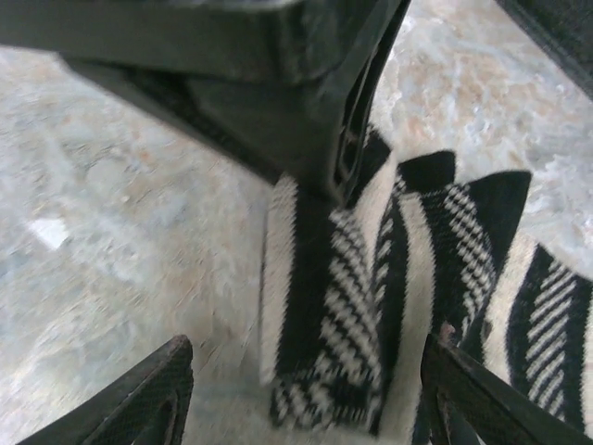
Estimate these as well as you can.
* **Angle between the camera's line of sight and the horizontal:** 65°
